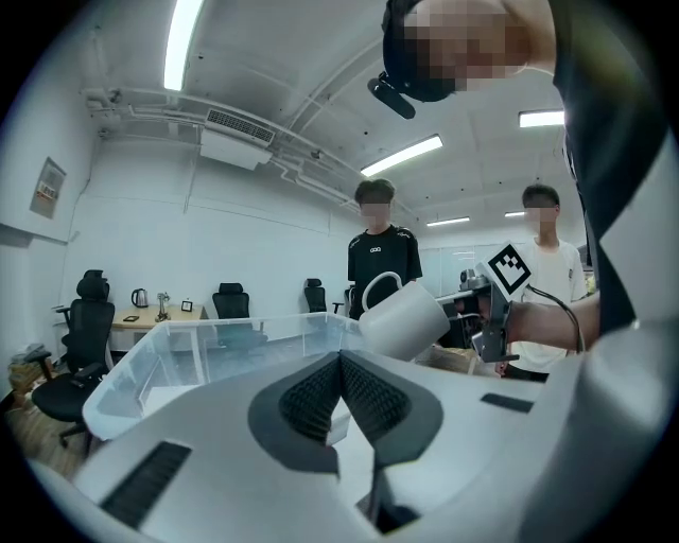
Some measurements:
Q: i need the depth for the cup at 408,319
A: It's about 0.18 m away.
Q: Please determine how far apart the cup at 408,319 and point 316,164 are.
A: Best guess: 3.14 m.
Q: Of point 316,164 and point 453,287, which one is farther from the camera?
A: Point 453,287 sits farther back.
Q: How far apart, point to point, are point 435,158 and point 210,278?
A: approx 4.68 m
